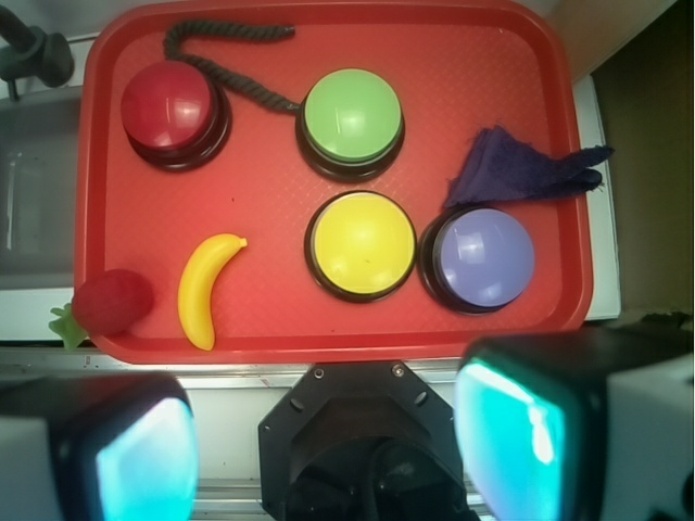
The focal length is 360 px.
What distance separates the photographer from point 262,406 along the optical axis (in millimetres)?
274

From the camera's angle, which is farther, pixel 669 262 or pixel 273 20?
pixel 273 20

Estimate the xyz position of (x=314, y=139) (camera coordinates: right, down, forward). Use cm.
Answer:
(-1.1, -8.9, 25.2)

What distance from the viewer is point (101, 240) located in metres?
0.272

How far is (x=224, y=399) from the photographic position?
0.274 metres

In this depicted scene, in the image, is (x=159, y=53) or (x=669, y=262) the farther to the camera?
(x=159, y=53)

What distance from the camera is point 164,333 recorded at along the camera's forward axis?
10.71 inches

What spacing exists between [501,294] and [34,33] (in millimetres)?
412

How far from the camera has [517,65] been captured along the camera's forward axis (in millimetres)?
292

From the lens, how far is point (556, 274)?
284 millimetres

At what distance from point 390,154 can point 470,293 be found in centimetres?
11.7

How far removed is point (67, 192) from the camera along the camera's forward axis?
0.919ft

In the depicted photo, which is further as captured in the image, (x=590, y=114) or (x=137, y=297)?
(x=590, y=114)

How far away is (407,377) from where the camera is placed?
0.852 ft

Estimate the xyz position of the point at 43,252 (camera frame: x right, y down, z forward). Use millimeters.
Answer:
(-234, -11, 277)

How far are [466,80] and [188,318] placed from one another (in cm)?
28.9

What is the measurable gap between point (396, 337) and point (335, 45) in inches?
9.54

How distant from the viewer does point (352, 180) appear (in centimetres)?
27.7

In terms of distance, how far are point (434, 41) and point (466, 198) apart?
0.463 ft

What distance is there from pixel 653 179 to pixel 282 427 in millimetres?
337

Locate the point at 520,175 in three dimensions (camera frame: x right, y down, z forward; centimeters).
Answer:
(14.8, -7.0, 27.1)
